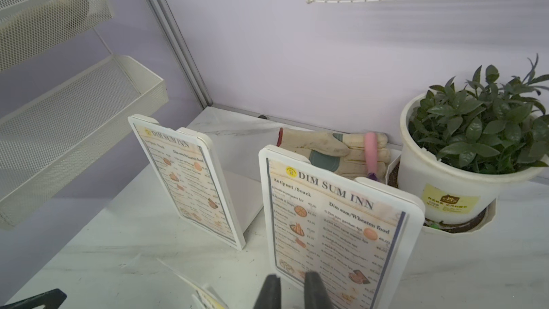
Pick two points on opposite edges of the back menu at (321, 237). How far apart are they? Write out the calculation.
Real span ≈ 16.5 cm
Edge pixels: (264, 214), (403, 270)
Apparent span = √((403 - 264)² + (270 - 214)²) = 150 px
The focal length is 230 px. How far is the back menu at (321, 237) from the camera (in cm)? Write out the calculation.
Depth = focal length · real span / apparent span = 230 · 16.5 / 150 = 25.3 cm
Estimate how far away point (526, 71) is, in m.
0.323
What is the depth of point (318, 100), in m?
0.535
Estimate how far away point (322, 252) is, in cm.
27.5
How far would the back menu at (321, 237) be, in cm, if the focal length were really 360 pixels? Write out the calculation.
Depth = focal length · real span / apparent span = 360 · 16.5 / 150 = 39.6 cm
